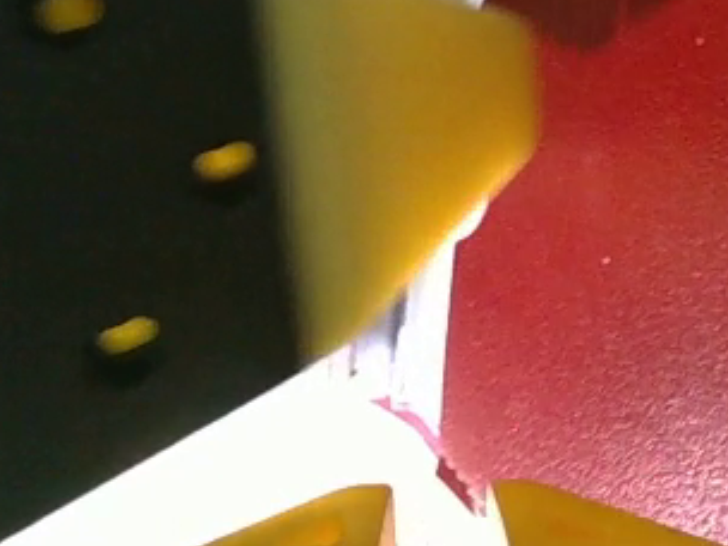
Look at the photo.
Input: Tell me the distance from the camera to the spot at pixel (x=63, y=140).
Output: 72 mm
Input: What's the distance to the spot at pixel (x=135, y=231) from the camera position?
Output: 76 mm
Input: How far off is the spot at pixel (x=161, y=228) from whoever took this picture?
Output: 76 mm
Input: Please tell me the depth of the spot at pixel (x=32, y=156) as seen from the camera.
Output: 72 mm
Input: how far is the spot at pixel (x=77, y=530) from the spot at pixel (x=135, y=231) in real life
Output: 175 mm
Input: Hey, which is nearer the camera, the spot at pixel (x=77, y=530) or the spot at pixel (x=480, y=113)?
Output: The spot at pixel (x=480, y=113)
